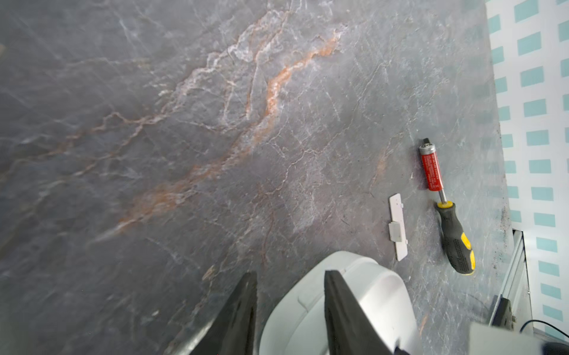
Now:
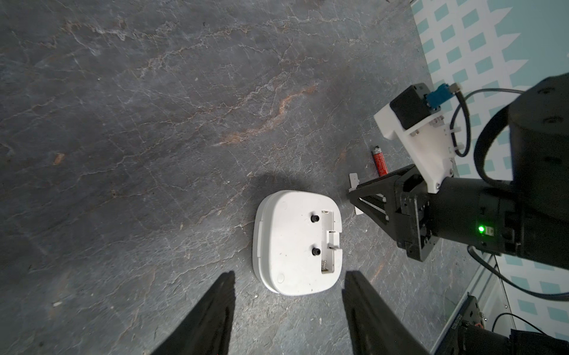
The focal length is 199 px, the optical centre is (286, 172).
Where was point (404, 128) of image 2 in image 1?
moved
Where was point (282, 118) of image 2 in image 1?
[276, 123]
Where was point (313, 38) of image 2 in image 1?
out of view
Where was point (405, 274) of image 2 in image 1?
[449, 312]
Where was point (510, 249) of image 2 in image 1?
moved
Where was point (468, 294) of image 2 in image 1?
[501, 296]
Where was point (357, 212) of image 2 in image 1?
[400, 256]
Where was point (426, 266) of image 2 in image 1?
[469, 288]
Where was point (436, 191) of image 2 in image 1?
moved
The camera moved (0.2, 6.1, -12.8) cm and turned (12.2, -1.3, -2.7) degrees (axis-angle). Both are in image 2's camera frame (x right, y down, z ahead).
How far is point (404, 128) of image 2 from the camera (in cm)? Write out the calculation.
Match in image 1: it moved, so can't triangulate
Estimated depth ≈ 19.8 cm
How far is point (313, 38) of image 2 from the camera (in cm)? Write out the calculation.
Match in image 1: out of view, so can't triangulate
Estimated depth ≈ 30.7 cm
